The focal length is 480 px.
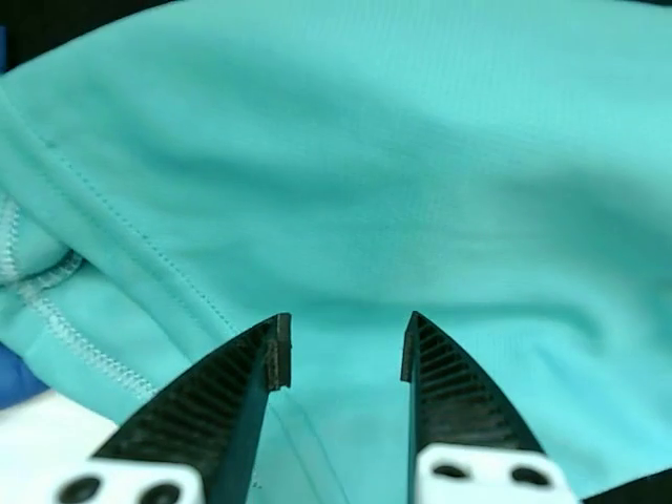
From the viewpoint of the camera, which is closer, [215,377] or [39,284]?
[215,377]

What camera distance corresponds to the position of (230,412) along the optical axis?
0.091 metres

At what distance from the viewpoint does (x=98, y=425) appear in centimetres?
16.8

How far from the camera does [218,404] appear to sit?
93 mm

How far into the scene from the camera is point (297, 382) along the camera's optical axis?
0.571ft

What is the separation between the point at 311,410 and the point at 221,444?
94 millimetres

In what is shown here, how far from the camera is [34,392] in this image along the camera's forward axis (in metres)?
0.169

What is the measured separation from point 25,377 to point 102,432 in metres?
0.033

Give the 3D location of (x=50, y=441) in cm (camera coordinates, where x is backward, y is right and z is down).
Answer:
(-17.1, -9.8, 7.0)

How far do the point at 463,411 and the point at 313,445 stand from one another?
0.326 ft

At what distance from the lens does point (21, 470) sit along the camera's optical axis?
0.173 metres

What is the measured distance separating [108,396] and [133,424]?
9.0 centimetres

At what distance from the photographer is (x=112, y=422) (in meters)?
0.166

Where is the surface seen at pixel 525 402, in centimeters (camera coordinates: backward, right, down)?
(-17.0, 7.1, 5.6)

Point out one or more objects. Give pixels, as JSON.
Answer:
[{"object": "stitched hem", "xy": [63, 327]}, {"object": "turquoise cloth", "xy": [420, 179]}]

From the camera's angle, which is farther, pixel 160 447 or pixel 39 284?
pixel 39 284

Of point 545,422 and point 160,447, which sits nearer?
point 160,447

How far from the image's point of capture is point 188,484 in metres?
0.072
